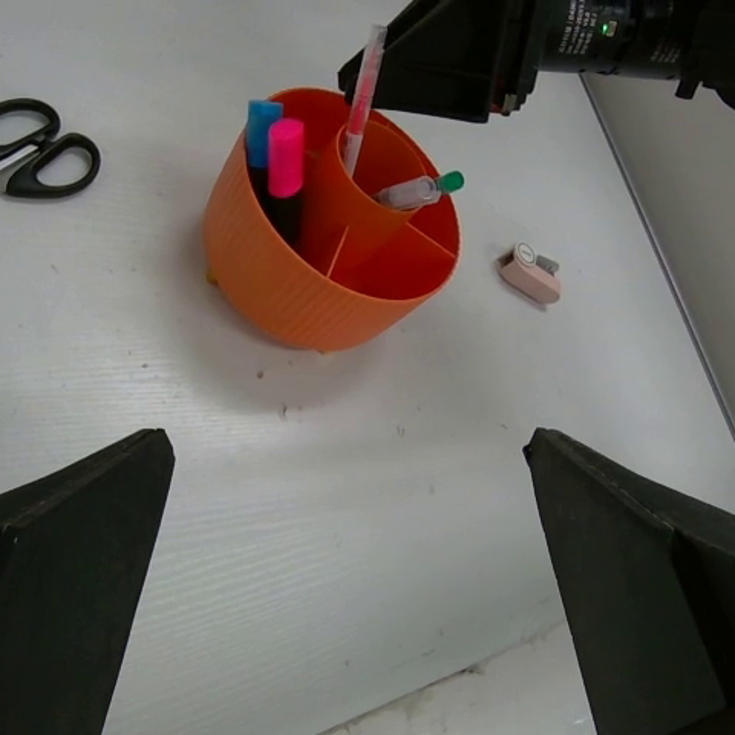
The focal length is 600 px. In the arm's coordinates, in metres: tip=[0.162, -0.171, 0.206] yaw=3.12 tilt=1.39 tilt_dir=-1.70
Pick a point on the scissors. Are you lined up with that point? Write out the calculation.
Scissors: at (6, 169)
Spot straight below the gripper: (156, 564)
Gap right in the image ≈ -0.117 m
Gap up in the image ≈ 0.203 m
Image right, in the arm's axes = (cos(yaw), sin(yaw)) = (cos(3.12), sin(3.12)) = (-1.000, 0.022)
Image up, in the arm's axes = (-sin(yaw), cos(yaw)) = (-0.022, -1.000)
Move = gap right * image right + gap up * image up = -0.117 * (-1.000, 0.022) + 0.203 * (-0.022, -1.000) = (0.113, -0.206) m
Goal = tip + move = (0.162, -0.171) + (0.113, -0.206) = (0.275, -0.377) m
Distance to move = sqrt(0.113^2 + (-0.206)^2) = 0.235 m
Lined up (within 0.02 m)? 0.235 >= 0.02, so no
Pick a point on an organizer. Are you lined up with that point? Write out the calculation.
Organizer: at (343, 297)
Spot straight below the gripper: (156, 564)
Gap right in the image ≈ 0.059 m
Gap up in the image ≈ 0.133 m
Image right, in the arm's axes = (cos(yaw), sin(yaw)) = (cos(3.12), sin(3.12)) = (-1.000, 0.022)
Image up, in the arm's axes = (-sin(yaw), cos(yaw)) = (-0.022, -1.000)
Move = gap right * image right + gap up * image up = 0.059 * (-1.000, 0.022) + 0.133 * (-0.022, -1.000) = (-0.062, -0.132) m
Goal = tip + move = (0.162, -0.171) + (-0.062, -0.132) = (0.100, -0.303) m
Distance to move = sqrt((-0.062)^2 + (-0.132)^2) = 0.146 m
Lined up (within 0.02 m)? 0.146 >= 0.02, so no
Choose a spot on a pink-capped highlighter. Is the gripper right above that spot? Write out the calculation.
Pink-capped highlighter: at (285, 169)
Spot straight below the gripper: (156, 564)
Gap right in the image ≈ 0.010 m
Gap up in the image ≈ 0.181 m
Image right, in the arm's axes = (cos(yaw), sin(yaw)) = (cos(3.12), sin(3.12)) = (-1.000, 0.022)
Image up, in the arm's axes = (-sin(yaw), cos(yaw)) = (-0.022, -1.000)
Move = gap right * image right + gap up * image up = 0.010 * (-1.000, 0.022) + 0.181 * (-0.022, -1.000) = (-0.014, -0.181) m
Goal = tip + move = (0.162, -0.171) + (-0.014, -0.181) = (0.148, -0.352) m
Distance to move = sqrt((-0.014)^2 + (-0.181)^2) = 0.182 m
Lined up (within 0.02 m)? 0.182 >= 0.02, so no
